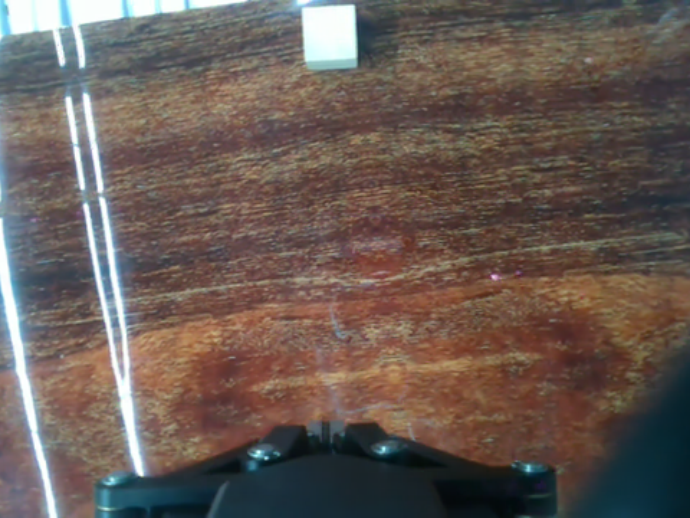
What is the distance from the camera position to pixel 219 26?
0.403m

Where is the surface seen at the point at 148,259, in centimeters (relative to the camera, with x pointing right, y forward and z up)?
(-12.7, 42.0, 0.0)

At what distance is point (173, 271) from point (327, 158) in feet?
0.404

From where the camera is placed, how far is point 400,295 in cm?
41.8

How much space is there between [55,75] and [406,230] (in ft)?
0.795

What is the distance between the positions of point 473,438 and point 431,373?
5.1 centimetres

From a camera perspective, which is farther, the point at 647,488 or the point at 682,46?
the point at 647,488

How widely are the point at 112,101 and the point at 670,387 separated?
1.305 feet

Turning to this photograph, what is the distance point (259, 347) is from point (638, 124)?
275mm

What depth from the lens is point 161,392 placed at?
42.9cm

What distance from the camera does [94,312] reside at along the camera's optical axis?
0.424 m

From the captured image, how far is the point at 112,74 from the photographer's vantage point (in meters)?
0.408

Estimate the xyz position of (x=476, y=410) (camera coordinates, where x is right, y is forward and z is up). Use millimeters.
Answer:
(85, 424, -98)

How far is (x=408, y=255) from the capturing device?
41.5cm

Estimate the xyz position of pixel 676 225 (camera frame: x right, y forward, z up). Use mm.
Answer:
(205, 407, 21)

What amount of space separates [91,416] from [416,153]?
0.274 metres

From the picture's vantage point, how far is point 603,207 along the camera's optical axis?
1.335ft

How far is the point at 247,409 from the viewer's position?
42.9cm

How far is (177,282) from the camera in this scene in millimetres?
421
